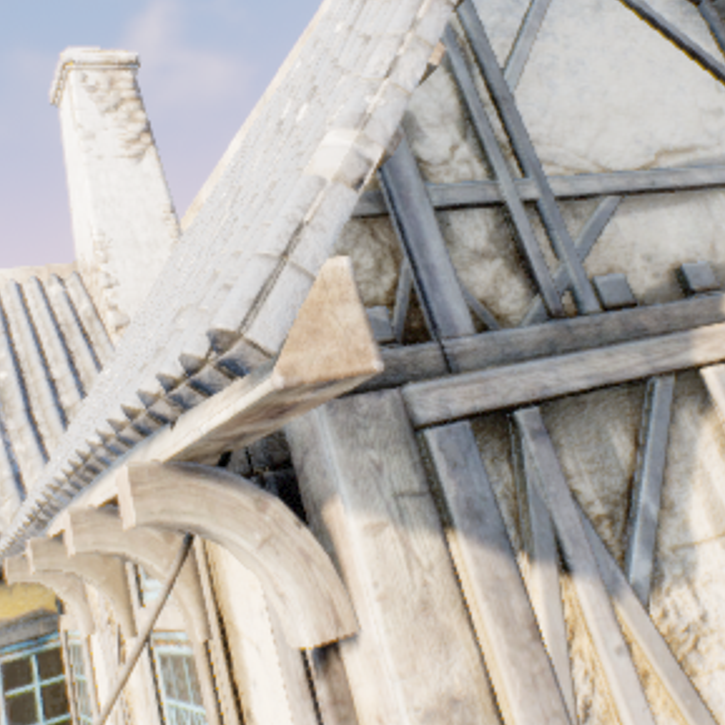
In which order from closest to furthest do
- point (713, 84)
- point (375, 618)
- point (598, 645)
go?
point (375, 618) < point (598, 645) < point (713, 84)

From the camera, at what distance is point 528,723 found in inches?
93.6

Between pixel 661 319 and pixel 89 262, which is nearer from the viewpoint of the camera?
pixel 661 319

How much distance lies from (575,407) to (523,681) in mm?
860

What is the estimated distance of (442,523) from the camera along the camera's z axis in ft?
8.09

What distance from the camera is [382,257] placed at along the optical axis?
9.11 feet

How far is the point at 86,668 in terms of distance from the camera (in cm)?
527

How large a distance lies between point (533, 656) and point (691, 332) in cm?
134

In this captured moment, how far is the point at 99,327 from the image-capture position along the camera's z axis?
8.00 meters

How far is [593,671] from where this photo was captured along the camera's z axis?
2.57 meters

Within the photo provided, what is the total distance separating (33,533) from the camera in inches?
168

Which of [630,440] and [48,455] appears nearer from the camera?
[630,440]

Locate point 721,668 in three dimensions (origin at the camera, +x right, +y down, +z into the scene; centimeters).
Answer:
(104, 87, 279)

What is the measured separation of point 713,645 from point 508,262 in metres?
1.33

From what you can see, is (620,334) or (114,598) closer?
(620,334)

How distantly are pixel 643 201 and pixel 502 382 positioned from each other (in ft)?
4.39

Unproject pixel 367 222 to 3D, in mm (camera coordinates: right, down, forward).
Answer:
(9, -503, 2791)

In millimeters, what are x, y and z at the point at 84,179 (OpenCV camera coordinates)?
(-3041, -1995, 8221)

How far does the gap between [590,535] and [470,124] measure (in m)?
1.54

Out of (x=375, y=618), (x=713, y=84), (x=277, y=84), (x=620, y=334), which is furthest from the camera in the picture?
(x=277, y=84)

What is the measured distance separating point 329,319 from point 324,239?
0.53 ft

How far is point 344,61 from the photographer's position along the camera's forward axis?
104 inches

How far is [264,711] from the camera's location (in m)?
2.81
